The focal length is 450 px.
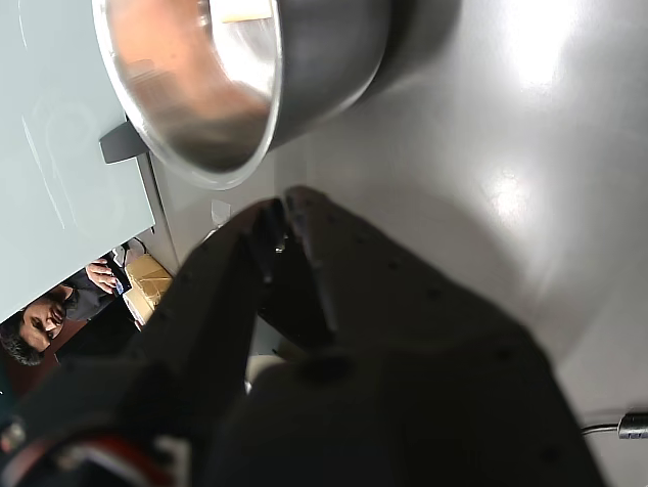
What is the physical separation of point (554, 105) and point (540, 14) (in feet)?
0.15

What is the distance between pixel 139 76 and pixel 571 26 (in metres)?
0.29

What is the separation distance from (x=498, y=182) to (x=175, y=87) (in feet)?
0.79

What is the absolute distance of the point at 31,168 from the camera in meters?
0.44

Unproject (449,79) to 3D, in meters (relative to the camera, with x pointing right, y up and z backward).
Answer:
(0.069, 0.090, -0.221)

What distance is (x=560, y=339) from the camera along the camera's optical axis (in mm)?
251

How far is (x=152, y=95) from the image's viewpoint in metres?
0.30

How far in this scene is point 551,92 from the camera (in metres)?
0.18

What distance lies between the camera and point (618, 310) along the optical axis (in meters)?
0.21

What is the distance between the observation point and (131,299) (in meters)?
0.73

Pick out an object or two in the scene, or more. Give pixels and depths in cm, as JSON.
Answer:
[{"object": "steel pan", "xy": [201, 90], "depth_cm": 31.3}]

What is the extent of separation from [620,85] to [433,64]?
0.355 ft

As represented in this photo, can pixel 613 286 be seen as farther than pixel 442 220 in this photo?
No

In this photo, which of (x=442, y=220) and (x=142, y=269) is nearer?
(x=442, y=220)

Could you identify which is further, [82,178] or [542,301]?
[82,178]

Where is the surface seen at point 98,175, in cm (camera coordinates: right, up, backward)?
(-29.9, 9.1, -52.0)

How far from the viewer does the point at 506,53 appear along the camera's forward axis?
188 mm

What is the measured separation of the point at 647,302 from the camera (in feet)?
0.63
